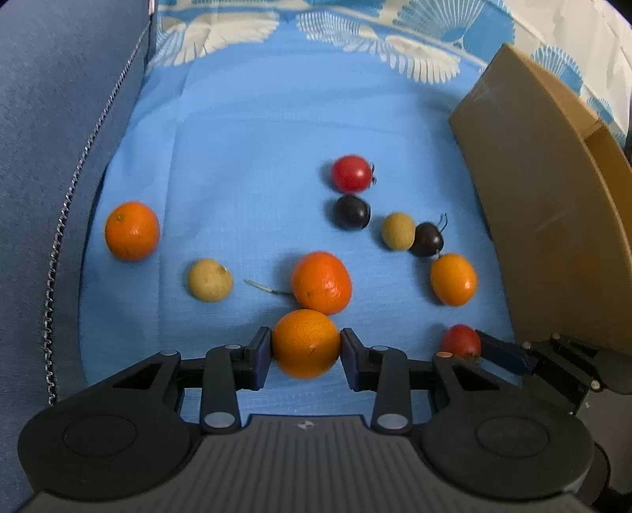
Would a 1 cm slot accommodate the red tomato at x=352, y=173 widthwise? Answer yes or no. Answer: No
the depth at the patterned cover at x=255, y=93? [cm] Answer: 24.9 cm
